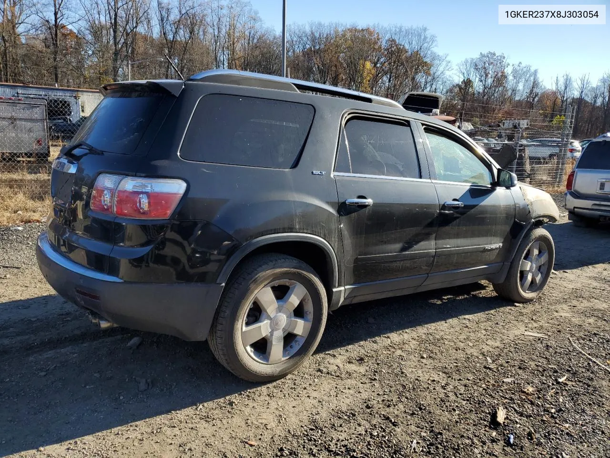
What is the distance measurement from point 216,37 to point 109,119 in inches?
2012

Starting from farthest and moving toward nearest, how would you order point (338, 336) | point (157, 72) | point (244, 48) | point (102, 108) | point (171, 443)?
1. point (244, 48)
2. point (157, 72)
3. point (338, 336)
4. point (102, 108)
5. point (171, 443)

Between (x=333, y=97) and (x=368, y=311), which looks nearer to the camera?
(x=333, y=97)

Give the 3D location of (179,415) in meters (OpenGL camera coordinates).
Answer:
(-0.74, -1.11, -2.75)

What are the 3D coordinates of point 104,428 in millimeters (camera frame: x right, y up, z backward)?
(-1121, -1115, -2588)

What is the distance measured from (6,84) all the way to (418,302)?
77.2ft

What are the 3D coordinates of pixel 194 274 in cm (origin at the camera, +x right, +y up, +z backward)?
(-64, -26, -268)

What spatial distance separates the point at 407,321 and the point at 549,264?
6.40 feet

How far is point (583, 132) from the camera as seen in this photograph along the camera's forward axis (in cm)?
6706

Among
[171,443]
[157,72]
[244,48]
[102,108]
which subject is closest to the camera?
[171,443]

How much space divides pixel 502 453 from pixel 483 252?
2118 millimetres

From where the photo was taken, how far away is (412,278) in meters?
3.81

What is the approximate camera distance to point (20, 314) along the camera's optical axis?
13.0ft

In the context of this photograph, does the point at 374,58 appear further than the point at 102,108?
Yes

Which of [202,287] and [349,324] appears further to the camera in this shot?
[349,324]

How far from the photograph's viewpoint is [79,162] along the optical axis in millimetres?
2943

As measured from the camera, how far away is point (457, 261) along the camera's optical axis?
13.4 ft

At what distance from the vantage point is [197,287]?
270 centimetres

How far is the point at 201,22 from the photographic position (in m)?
50.0

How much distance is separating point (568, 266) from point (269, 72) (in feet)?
136

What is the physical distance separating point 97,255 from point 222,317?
81 centimetres

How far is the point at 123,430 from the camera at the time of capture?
2.59 meters

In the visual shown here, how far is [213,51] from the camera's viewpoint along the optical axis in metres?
49.6
